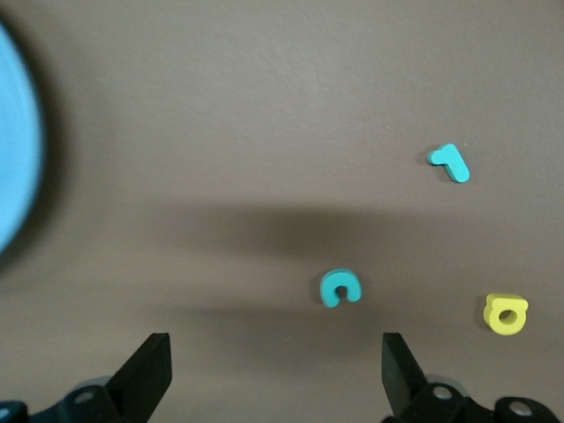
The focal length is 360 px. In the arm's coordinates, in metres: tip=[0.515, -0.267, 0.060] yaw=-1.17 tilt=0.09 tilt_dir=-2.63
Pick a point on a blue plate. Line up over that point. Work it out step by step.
Blue plate: at (21, 135)
Where the gripper would land: (282, 282)
Offset right in the picture ≈ -0.141 m
Offset up in the picture ≈ 0.096 m
Picture right, in the arm's axes = (cos(yaw), sin(yaw)) = (cos(-1.17), sin(-1.17)) = (0.390, -0.921)
Picture up, in the arm's axes = (-sin(yaw), cos(yaw)) = (0.921, 0.390)
Move = offset right × picture right + offset up × picture up = -0.141 × (0.390, -0.921) + 0.096 × (0.921, 0.390) = (0.033, 0.167) m
New position = tip + move = (0.515, -0.267) + (0.033, 0.167) = (0.548, -0.100) m
Length of the move = √(0.033² + 0.167²) = 0.170 m
Already lined up (within 0.02 m)? 0.170 ≥ 0.02, so no
